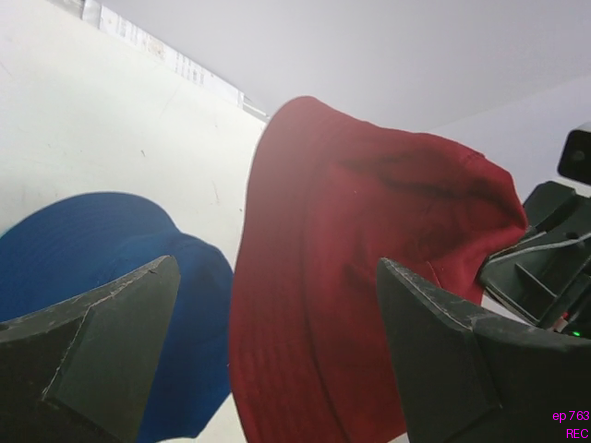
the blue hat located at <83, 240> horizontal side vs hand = Left
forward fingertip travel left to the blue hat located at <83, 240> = 0.096 meters
